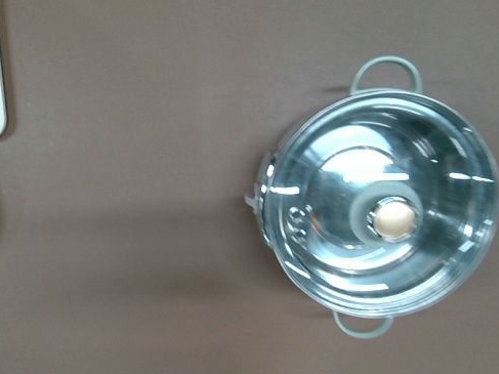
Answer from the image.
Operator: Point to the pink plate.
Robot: Not visible
